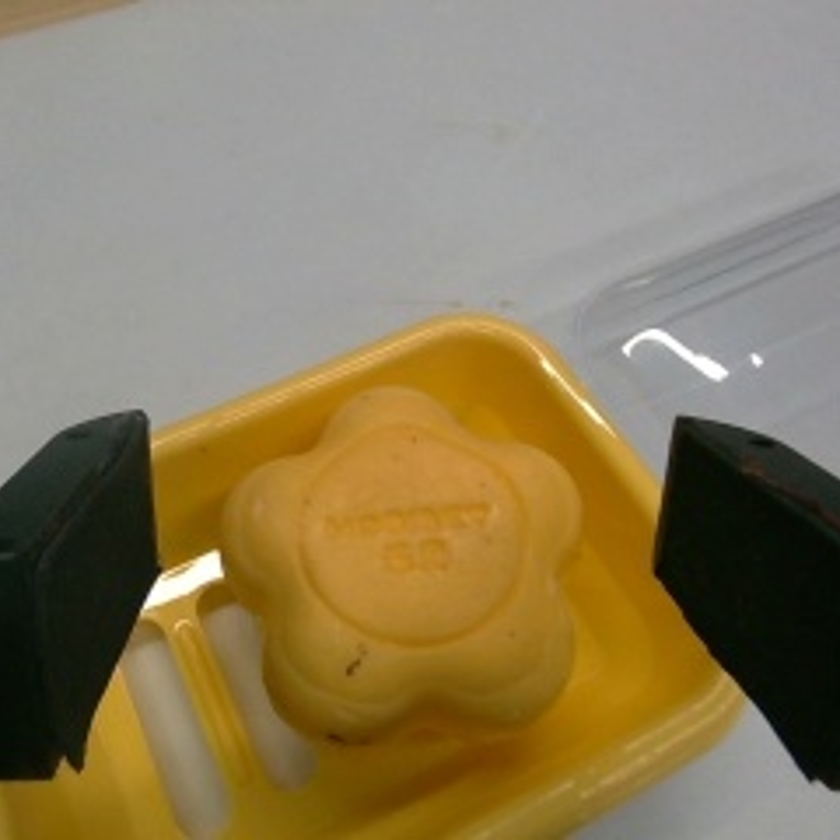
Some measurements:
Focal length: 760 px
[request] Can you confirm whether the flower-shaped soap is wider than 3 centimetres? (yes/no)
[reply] Yes.
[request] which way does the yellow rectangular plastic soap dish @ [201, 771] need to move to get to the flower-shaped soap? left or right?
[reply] Right.
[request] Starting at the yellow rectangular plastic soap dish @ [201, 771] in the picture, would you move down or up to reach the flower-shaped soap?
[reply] Up.
